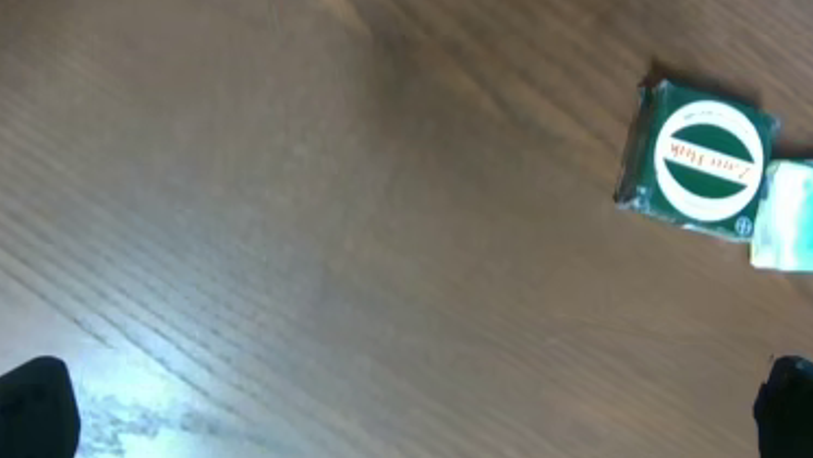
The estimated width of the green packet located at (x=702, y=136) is 6 centimeters.
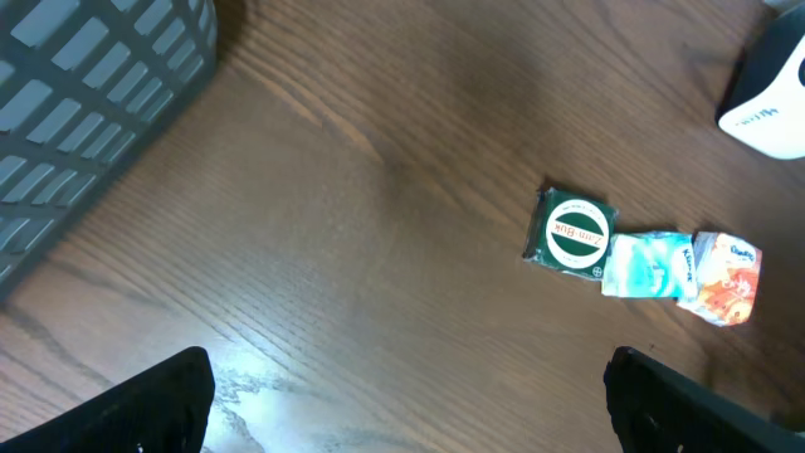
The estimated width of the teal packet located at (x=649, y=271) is 5 centimeters.
